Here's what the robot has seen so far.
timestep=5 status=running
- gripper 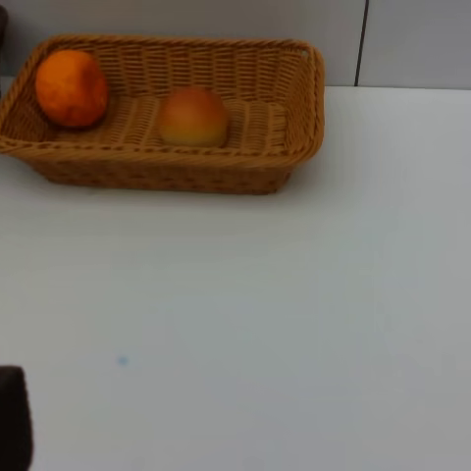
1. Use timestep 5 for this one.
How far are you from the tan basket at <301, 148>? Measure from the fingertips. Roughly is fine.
Looks like 386 mm.
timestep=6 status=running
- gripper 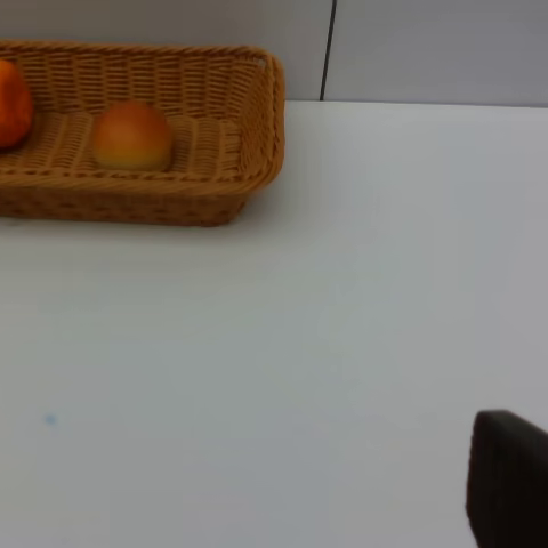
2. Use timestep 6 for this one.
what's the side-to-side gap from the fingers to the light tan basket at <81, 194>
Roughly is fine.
76 mm left to line up with the light tan basket at <81, 194>.
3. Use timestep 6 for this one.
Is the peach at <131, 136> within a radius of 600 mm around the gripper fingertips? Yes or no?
yes
